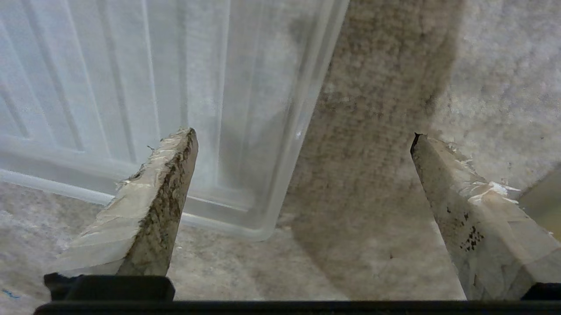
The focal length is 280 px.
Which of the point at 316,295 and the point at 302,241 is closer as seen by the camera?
the point at 302,241

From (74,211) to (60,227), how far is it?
3.4 cm

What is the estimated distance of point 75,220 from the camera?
0.725 ft

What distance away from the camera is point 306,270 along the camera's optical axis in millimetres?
234

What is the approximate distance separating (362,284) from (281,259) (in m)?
0.071

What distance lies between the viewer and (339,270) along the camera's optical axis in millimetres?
226

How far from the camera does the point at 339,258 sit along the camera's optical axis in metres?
0.217

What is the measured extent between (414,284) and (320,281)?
0.245 ft

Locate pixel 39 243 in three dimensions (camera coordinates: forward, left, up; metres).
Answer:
(0.257, 0.222, -0.079)

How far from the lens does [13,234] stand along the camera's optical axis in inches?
10.00

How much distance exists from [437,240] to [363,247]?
0.164 ft

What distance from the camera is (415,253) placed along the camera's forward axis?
201 millimetres

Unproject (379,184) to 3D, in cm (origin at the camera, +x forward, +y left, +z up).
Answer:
(16.7, -5.9, -1.6)

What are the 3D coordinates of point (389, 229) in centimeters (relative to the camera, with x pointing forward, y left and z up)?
(19.1, -7.4, -4.8)

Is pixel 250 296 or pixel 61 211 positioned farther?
pixel 250 296

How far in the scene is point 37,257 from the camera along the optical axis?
27.6 cm

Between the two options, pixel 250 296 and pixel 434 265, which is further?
pixel 250 296

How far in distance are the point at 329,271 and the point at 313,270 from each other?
0.013 metres

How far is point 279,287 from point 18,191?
0.728ft

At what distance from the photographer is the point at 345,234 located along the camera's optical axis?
0.657ft

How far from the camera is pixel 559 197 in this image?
0.154m
